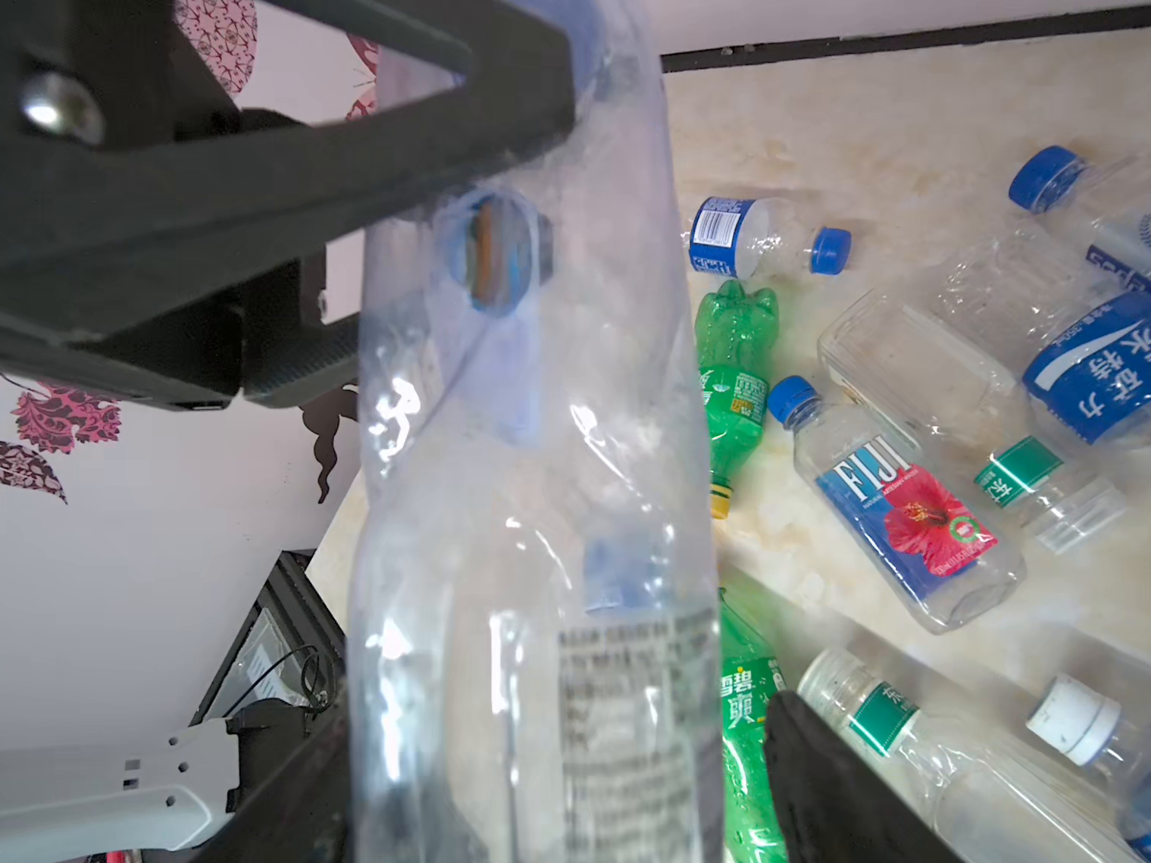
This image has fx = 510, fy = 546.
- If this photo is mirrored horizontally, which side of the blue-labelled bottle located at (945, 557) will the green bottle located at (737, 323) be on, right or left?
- Right.
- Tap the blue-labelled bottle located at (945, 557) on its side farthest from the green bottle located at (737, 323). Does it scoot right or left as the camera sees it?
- Left.
